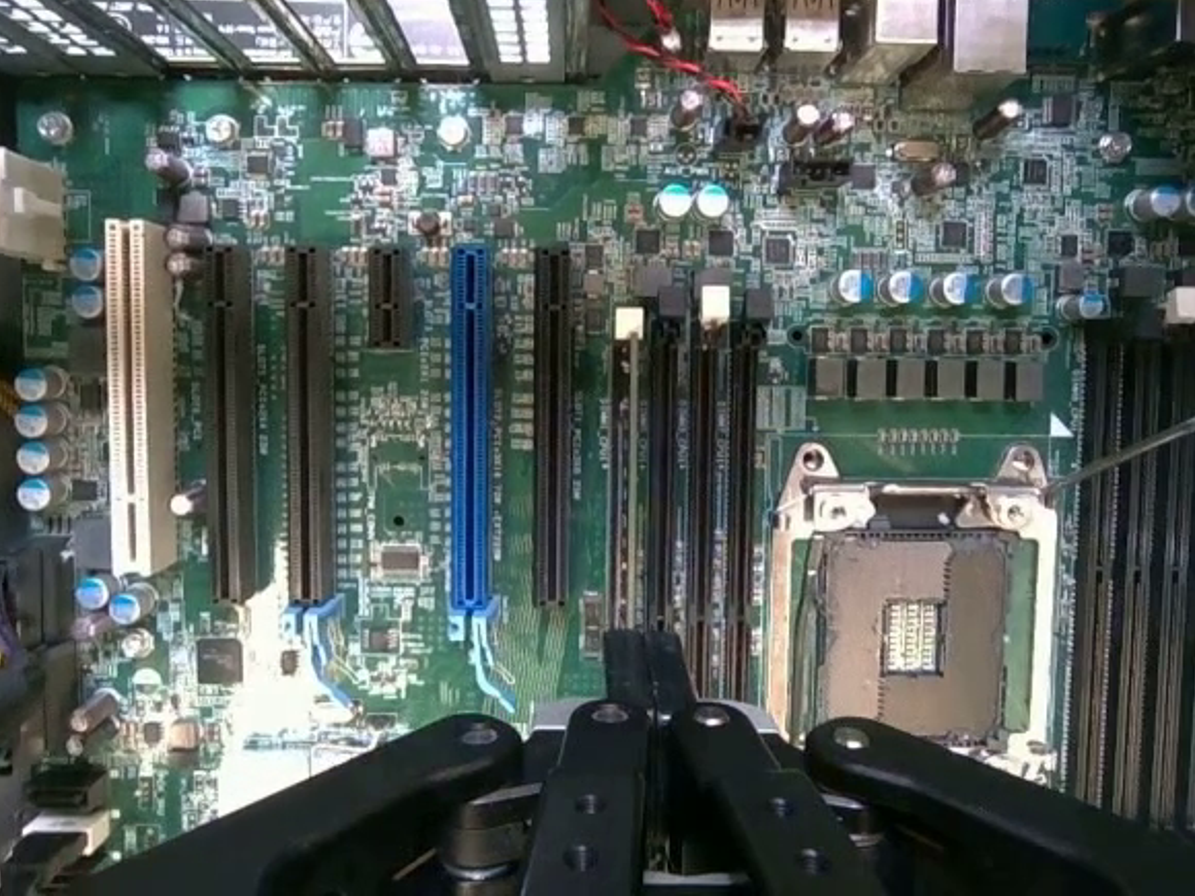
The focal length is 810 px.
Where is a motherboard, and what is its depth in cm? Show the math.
Pixel: (464, 380)
Endpoints: (29, 466), (1088, 389)
Apparent size = sqrt((1088 - 29)^2 + (466 - 389)^2) = 1062 px
Real size ≈ 27.2 cm
Distance = focal length * real size / apparent size = 810 * 27.2 / 1062 = 20.7 cm
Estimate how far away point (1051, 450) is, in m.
0.212
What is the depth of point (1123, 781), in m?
0.216
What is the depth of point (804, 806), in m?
0.084
